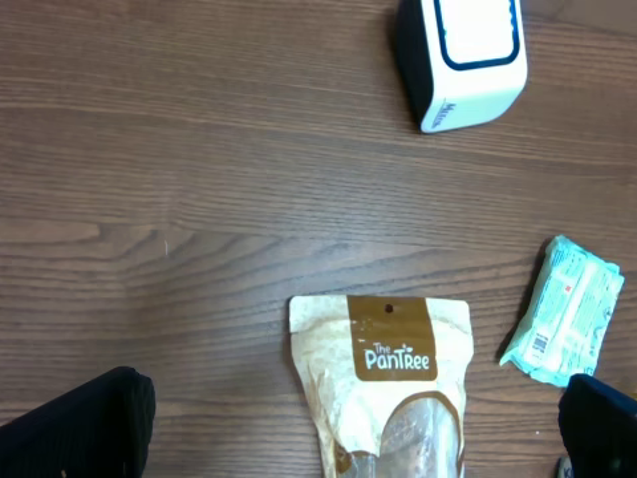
Prompt: Find the depth of the teal packet at pixel 556,343.
A) 0.359 metres
B) 0.166 metres
Response: A)

Prompt: Is the target, the teal packet at pixel 556,343, left or right of where the fingers are?
A) left
B) right
Response: B)

